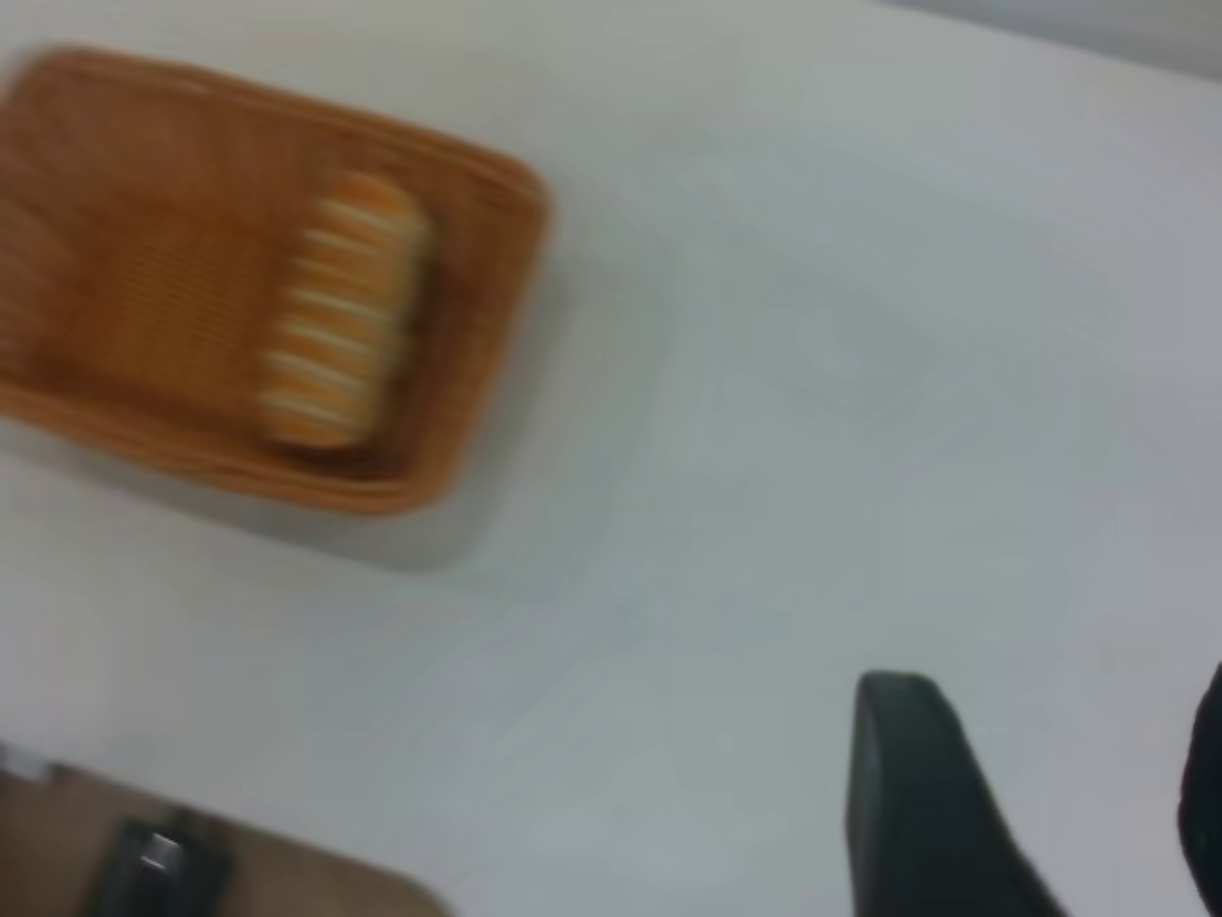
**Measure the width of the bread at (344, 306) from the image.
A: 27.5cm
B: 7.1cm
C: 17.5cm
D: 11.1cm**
B: 7.1cm

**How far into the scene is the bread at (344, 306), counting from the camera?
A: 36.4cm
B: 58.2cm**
B: 58.2cm

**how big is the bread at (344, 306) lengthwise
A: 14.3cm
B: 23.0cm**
A: 14.3cm

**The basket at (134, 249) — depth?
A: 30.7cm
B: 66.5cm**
B: 66.5cm

